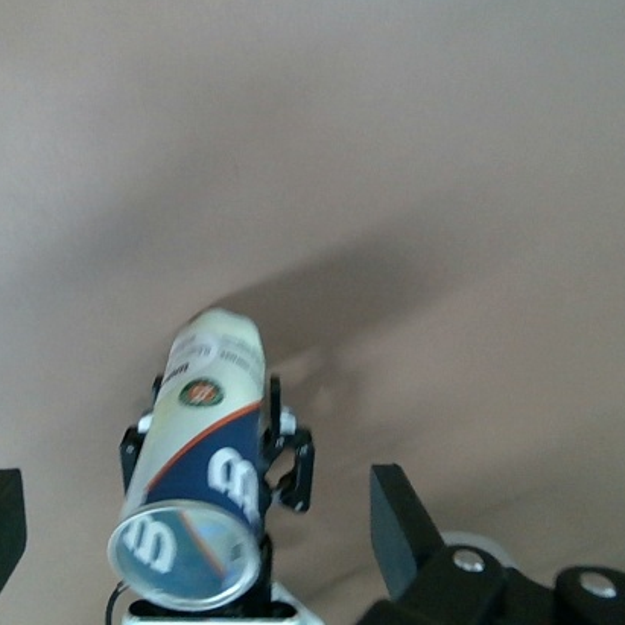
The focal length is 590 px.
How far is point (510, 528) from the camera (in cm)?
54.6
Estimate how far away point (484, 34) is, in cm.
37.5
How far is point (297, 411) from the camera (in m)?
0.506
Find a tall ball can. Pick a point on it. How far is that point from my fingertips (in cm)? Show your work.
Where the fingertips would meet: at (199, 476), depth ≈ 16.4 cm
Tall ball can: at (189, 532), depth ≈ 28.3 cm
Forward = object depth - fingertip depth = 28.3 - 16.4 = 11.9 cm
Right of the fingertips ≈ -1.3 cm
Down from the fingertips ≈ 7.1 cm
Total distance = √(forward² + right² + down²) = √(11.9² + (-1.3)² + 7.1²) = 13.9 cm
